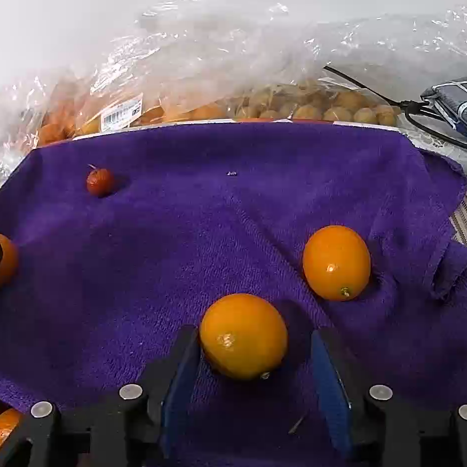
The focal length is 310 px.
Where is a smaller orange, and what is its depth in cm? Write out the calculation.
Location: (336, 259)
Endpoints: (336, 225), (336, 300)
Size in the image = 300 - 225 = 75 px
Actual size: about 3.3 cm
Depth = focal length * actual size / size in the image = 310 * 3.3 / 75 = 13.6 cm
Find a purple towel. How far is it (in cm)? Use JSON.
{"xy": [112, 273], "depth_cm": 16.5}
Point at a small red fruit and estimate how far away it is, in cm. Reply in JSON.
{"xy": [101, 182], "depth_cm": 20.9}
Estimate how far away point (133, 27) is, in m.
0.264
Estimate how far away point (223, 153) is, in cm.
21.3
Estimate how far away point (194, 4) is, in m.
0.226
